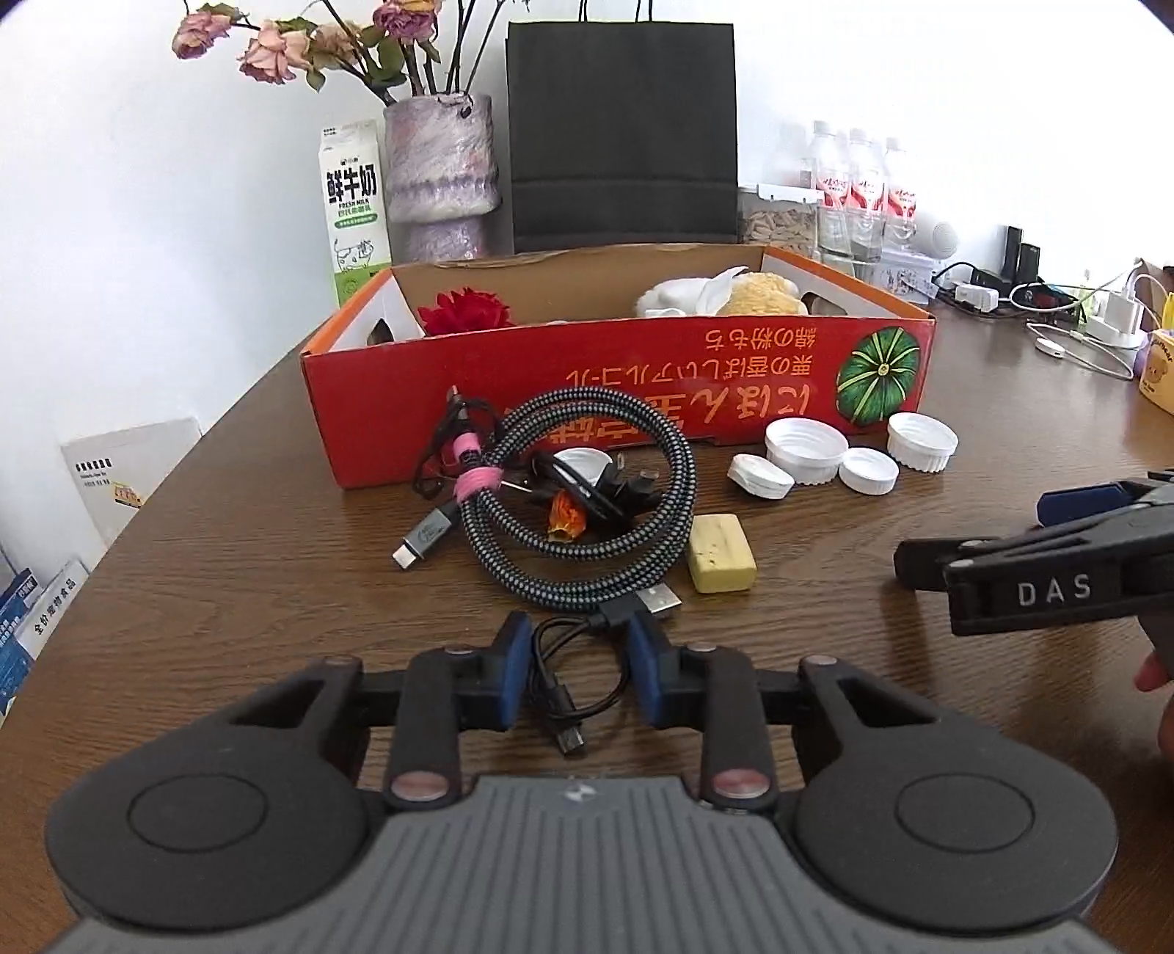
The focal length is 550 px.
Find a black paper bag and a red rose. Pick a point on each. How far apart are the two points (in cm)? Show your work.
Black paper bag: pixel (621, 114), depth ≈ 48.9 cm
Red rose: pixel (467, 310), depth ≈ 26.5 cm
Offset across the image ≈ 33.0 cm
Depth offset = 48.9 − 26.5 = 22.4 cm
Straight-line distance = √(offset across the image² + depth offset²) = √(33.0² + 22.4²) = 39.9 cm
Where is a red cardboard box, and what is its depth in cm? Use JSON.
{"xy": [723, 379], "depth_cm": 24.6}
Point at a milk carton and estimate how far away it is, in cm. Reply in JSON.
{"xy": [348, 153], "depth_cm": 49.5}
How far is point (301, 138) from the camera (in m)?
0.547
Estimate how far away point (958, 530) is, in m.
0.207
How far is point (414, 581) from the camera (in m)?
0.199
